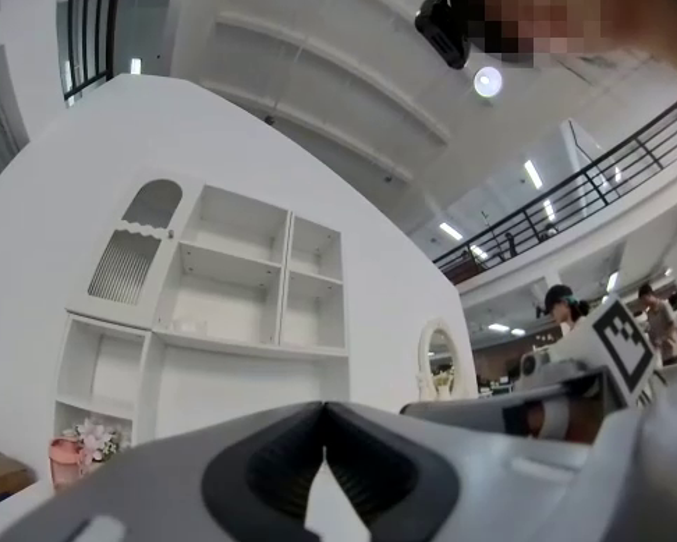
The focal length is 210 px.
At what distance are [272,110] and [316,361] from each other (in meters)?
4.54

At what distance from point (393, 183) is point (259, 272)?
5.30 meters

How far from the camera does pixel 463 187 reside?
433.7cm

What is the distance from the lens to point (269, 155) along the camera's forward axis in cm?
147.6

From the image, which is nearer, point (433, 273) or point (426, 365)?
point (426, 365)

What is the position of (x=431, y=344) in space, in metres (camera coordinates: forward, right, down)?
(1.529, 0.736, 0.563)

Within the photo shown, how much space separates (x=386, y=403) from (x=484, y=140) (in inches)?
208.82

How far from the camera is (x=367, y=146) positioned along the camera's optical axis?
14.830 ft

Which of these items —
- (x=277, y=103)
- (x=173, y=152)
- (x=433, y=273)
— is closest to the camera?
(x=173, y=152)

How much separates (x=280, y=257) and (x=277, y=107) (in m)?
4.32

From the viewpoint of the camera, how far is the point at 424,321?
62.48 inches

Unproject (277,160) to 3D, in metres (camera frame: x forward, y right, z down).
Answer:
(1.495, -0.445, -0.852)

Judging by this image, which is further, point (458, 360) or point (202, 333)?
point (458, 360)

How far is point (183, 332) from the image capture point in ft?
1.67

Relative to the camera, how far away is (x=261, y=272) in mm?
827

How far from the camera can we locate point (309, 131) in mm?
3966

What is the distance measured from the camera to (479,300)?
330.9 centimetres

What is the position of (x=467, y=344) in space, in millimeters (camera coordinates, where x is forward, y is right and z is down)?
(1848, 1289, 696)

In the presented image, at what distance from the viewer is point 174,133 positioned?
3.549ft

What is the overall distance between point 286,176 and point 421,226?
412.0 centimetres

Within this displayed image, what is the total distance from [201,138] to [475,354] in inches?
307.83

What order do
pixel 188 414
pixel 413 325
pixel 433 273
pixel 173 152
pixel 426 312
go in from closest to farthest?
pixel 188 414 → pixel 173 152 → pixel 413 325 → pixel 426 312 → pixel 433 273

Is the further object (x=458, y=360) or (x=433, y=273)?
(x=433, y=273)
